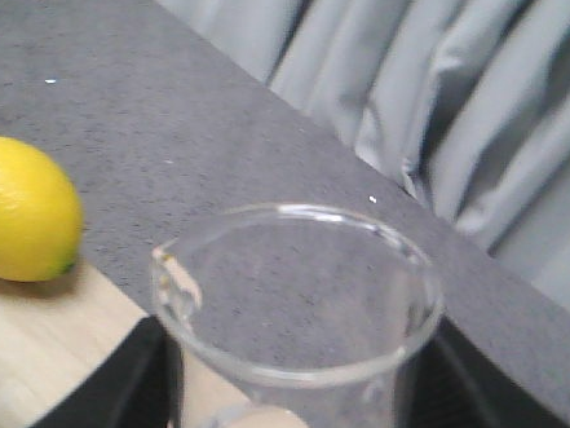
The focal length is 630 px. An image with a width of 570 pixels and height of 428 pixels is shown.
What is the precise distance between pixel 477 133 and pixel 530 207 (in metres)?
0.092

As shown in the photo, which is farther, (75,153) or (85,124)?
(85,124)

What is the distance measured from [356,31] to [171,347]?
0.517m

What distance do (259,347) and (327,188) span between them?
1.413 ft

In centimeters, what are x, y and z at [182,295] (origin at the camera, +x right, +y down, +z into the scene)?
(-1.8, 1.4, 11.3)

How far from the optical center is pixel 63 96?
52.1 cm

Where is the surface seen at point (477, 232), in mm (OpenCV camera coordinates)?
(179, 17, 586)

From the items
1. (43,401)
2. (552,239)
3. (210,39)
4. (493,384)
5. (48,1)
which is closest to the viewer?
(493,384)

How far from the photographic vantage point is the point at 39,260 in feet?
1.053

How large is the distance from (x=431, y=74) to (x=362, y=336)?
1.465ft

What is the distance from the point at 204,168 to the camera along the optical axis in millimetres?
522

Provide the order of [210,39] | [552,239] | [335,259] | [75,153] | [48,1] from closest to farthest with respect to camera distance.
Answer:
1. [335,259]
2. [75,153]
3. [552,239]
4. [48,1]
5. [210,39]

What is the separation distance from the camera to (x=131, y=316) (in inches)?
14.04

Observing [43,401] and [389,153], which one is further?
[389,153]

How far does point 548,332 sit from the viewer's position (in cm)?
53.5

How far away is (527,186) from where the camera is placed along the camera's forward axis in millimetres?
546

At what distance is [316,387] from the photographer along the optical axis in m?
0.089

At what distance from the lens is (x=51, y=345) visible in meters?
0.325

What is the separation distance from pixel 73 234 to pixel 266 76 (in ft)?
1.277

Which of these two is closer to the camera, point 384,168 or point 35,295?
point 35,295

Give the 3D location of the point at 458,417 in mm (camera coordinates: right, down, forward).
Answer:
(25, 29, 91)

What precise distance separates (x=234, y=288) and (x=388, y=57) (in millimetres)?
498

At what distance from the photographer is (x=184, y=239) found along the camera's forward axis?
0.113 m
